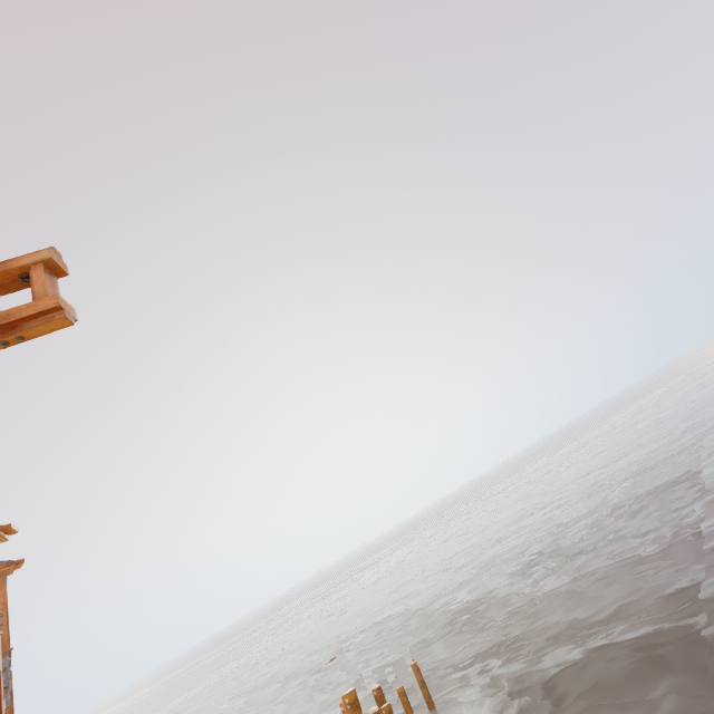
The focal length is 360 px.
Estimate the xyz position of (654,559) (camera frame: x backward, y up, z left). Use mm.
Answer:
(-11922, -6762, -9929)

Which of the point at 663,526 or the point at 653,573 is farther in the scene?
the point at 663,526

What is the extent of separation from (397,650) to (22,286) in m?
21.4

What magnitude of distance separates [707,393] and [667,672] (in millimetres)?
47012

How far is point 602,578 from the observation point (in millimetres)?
12703

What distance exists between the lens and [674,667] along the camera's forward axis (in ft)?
24.0

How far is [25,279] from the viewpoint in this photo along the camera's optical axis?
374cm

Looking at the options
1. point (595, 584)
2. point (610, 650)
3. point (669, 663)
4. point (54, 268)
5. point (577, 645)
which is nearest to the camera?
point (54, 268)

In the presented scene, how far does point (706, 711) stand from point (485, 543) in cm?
2700

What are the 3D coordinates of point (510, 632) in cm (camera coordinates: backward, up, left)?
(-1284, -989, -552)

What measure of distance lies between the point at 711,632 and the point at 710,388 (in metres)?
49.4

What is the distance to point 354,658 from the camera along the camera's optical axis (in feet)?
67.5

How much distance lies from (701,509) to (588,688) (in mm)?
9626

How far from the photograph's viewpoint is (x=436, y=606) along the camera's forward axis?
21172 mm

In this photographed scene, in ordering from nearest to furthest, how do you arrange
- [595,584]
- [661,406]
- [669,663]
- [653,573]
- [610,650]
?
[669,663] → [610,650] → [653,573] → [595,584] → [661,406]

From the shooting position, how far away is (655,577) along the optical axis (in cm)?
1087

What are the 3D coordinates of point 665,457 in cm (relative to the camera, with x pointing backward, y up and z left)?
(-2377, -672, -2053)

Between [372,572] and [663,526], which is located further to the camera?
[372,572]

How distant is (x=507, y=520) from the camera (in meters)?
35.8

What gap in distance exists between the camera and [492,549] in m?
27.1

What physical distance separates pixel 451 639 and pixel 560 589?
16.8 ft

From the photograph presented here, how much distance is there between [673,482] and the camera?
18.2 metres

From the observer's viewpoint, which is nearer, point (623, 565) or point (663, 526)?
point (623, 565)
